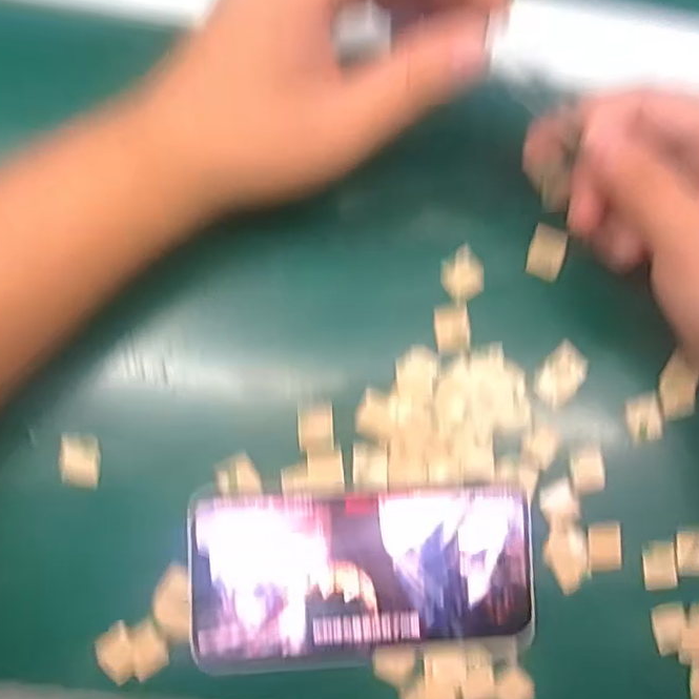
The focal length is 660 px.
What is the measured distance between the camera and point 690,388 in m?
0.294

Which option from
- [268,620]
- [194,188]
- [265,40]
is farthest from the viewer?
[268,620]

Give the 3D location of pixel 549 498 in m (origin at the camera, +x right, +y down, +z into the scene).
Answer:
(0.090, 0.068, 0.289)

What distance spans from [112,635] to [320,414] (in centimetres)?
12.7

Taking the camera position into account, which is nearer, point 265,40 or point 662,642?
point 265,40

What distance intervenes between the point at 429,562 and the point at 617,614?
9.1 cm

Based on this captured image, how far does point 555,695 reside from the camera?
27.9 cm

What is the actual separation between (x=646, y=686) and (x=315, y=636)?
0.498 ft

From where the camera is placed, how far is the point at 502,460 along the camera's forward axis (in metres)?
0.289

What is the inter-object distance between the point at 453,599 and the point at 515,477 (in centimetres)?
6.0

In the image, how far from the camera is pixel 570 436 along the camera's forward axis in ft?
0.956

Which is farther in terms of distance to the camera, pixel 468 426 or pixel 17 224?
pixel 468 426

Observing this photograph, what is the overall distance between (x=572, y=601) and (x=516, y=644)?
0.032 meters

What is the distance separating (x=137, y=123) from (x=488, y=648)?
0.250 meters

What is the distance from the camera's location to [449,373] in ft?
0.960

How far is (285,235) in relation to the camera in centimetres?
37.8

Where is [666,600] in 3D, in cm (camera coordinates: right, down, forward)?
(14.4, 11.4, 28.4)

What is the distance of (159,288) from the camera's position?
34.8 cm

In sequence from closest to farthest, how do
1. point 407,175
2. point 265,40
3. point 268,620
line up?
point 265,40, point 268,620, point 407,175

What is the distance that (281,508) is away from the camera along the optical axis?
277 mm

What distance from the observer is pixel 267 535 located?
27.4 cm

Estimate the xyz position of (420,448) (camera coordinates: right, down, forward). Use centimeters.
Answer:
(3.2, 4.4, 28.8)

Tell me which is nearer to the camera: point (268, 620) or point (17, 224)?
point (17, 224)
